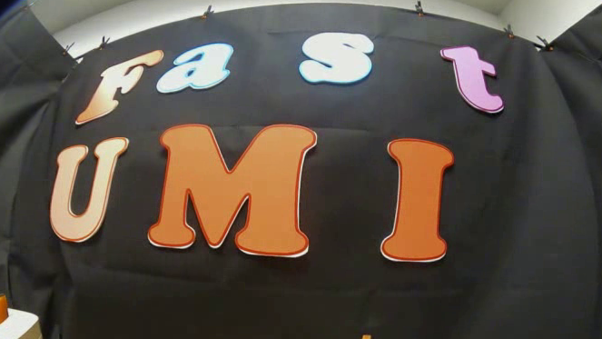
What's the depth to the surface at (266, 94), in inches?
approx. 27.8 inches
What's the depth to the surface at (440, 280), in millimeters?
approx. 564 millimeters
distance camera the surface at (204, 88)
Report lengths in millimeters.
approx. 712 millimeters
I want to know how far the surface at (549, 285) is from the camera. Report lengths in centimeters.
approx. 46.9 centimeters
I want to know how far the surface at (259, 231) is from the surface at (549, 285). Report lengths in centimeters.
approx. 72.7 centimeters
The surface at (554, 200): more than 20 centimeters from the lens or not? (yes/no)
yes
